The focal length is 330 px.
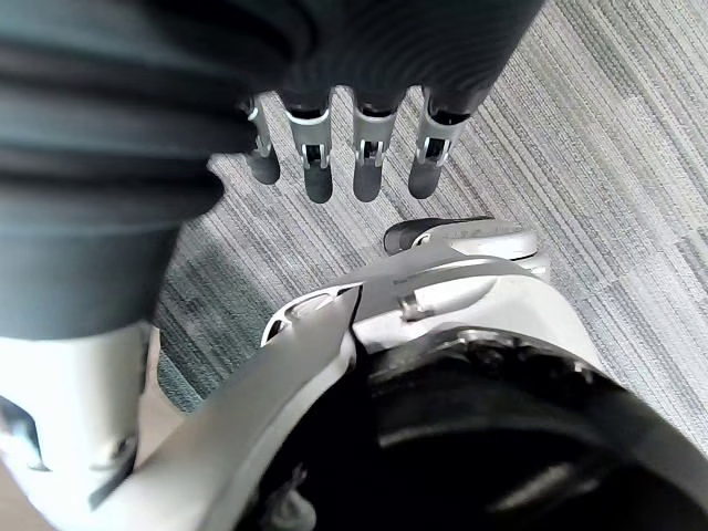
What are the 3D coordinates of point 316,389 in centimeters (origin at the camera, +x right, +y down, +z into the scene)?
(-0.6, 2.4, 7.1)

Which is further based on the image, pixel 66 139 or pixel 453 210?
pixel 453 210

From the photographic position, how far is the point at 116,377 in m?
0.05

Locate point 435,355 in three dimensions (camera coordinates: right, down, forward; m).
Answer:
(0.022, 0.019, 0.082)

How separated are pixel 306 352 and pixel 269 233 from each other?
51.6cm

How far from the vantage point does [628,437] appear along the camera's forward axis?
0.07 m

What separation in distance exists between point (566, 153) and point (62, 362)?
2.014 feet

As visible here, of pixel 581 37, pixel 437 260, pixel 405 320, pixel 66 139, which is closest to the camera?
pixel 66 139

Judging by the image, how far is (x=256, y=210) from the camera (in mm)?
570

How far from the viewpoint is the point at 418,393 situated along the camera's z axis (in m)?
0.07

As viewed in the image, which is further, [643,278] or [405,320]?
[643,278]

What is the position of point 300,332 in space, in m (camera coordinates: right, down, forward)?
(-0.012, 0.015, 0.092)

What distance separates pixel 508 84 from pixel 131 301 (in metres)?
0.59

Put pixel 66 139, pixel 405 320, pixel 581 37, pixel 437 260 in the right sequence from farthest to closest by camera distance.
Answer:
pixel 581 37 → pixel 437 260 → pixel 405 320 → pixel 66 139

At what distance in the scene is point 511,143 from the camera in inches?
19.79

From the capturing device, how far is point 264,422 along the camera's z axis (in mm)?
64

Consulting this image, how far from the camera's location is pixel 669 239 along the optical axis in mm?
496

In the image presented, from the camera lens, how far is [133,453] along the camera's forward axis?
0.200 ft

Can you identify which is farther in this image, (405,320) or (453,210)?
(453,210)

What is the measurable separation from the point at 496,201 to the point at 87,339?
0.56 meters

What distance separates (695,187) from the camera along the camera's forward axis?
0.48 m

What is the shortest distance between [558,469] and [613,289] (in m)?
0.60

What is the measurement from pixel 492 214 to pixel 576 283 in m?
0.17
